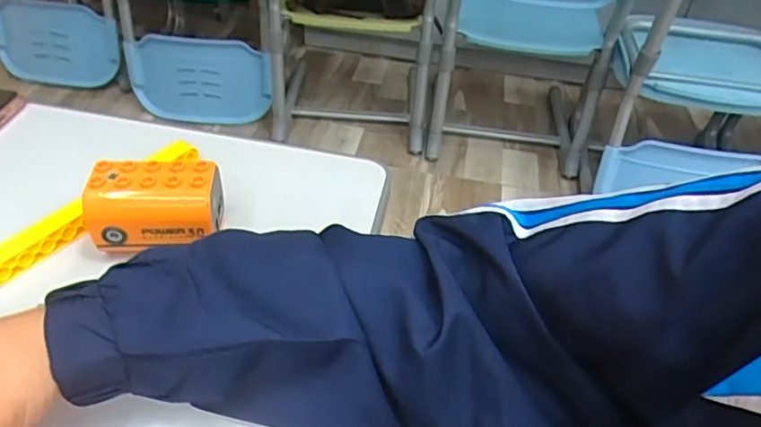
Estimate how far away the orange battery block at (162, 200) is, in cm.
38.0
